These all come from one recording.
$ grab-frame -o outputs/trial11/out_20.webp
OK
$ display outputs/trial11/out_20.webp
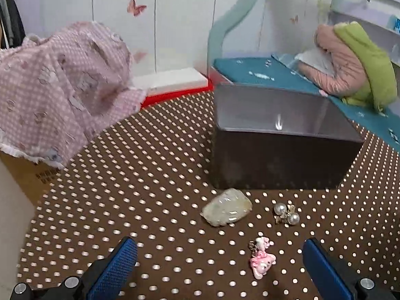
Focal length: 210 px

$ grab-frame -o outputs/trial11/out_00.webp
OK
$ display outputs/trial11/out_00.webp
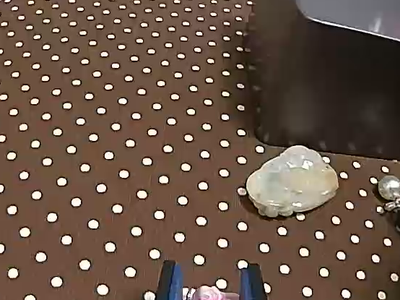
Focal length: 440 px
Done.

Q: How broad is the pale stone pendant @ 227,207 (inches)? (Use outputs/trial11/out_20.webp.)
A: It measures about 1.1 inches.
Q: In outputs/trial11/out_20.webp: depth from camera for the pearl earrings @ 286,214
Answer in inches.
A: Estimated at 7.1 inches.
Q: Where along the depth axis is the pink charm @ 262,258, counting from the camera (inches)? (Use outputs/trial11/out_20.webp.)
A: It's about 5.9 inches away.
